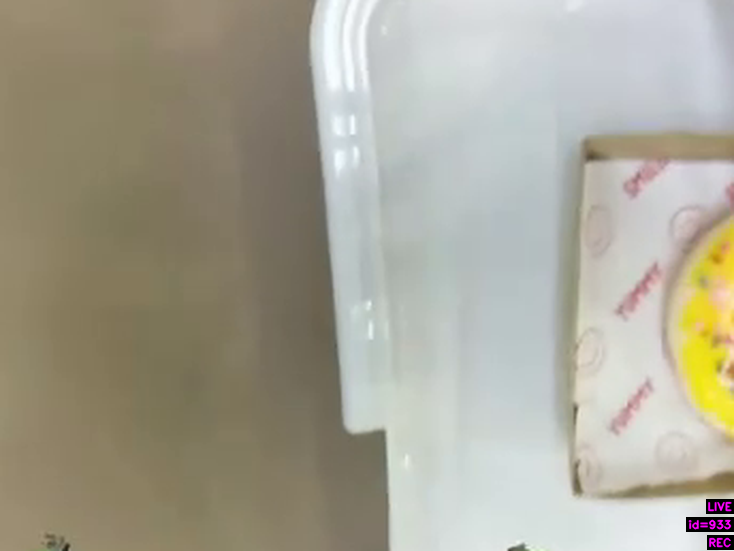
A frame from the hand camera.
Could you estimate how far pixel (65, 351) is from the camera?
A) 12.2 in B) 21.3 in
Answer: A
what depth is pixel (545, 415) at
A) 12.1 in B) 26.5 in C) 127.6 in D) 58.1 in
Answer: A
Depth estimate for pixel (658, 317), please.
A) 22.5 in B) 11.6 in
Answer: B
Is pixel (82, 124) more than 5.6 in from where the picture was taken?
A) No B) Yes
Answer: B
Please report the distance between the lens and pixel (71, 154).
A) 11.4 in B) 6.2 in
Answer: A
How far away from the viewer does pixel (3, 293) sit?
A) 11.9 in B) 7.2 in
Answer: A
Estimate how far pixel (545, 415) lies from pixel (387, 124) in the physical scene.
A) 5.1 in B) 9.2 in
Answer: A
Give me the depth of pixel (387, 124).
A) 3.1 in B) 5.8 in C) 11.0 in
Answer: C
